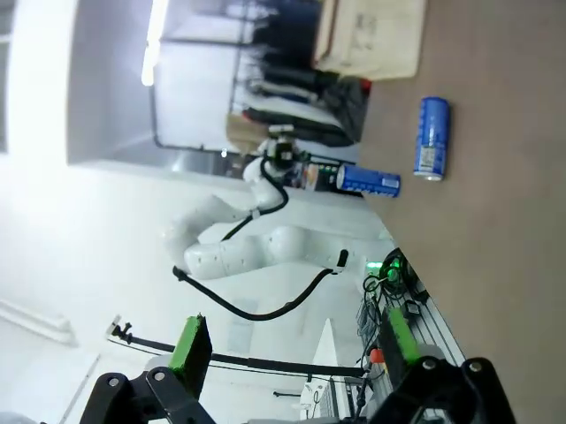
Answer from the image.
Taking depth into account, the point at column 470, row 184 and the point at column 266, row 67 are 1.42 m apart.
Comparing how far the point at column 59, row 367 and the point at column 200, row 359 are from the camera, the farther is the point at column 59, row 367.
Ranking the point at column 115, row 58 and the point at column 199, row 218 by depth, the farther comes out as the point at column 115, row 58.
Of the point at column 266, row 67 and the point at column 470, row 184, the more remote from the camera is the point at column 266, row 67.
